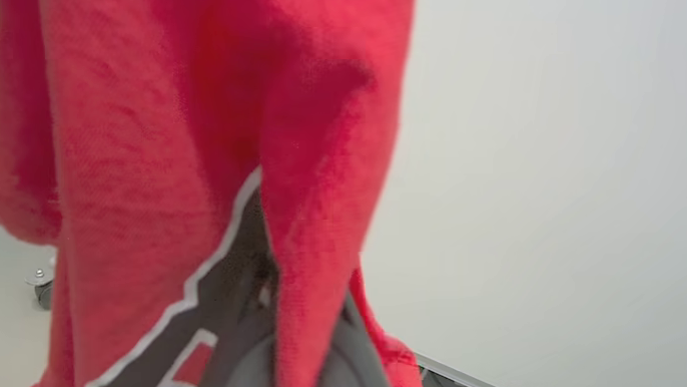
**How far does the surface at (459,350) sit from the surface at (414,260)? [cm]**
15.3 cm

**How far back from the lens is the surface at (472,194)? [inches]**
24.6 in

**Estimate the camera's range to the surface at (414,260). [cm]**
68.9 cm

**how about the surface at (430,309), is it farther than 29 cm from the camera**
Yes

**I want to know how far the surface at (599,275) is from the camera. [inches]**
23.5 in

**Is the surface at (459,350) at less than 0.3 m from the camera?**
No

